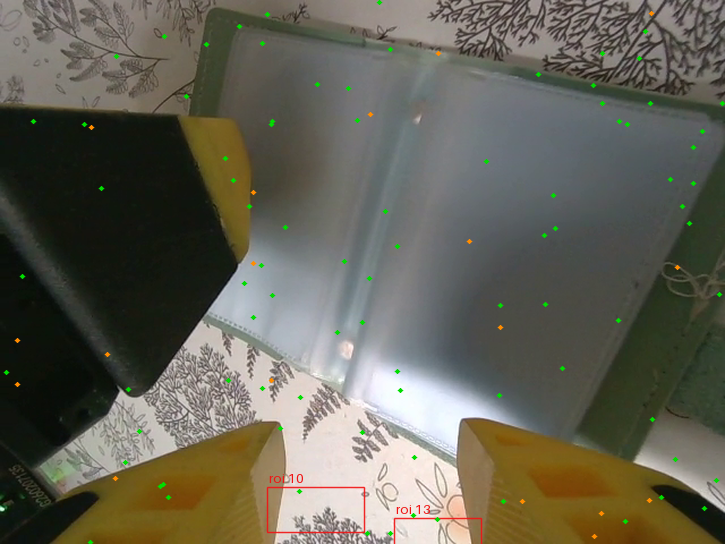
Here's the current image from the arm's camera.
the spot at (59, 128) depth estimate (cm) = 7.0
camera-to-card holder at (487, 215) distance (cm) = 11.6
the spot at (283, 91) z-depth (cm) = 14.3
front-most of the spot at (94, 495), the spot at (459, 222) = spot at (94, 495)
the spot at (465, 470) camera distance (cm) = 8.9
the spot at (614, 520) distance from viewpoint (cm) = 5.8
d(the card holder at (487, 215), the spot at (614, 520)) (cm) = 7.5
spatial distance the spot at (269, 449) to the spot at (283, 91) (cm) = 11.1
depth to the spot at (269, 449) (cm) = 8.1
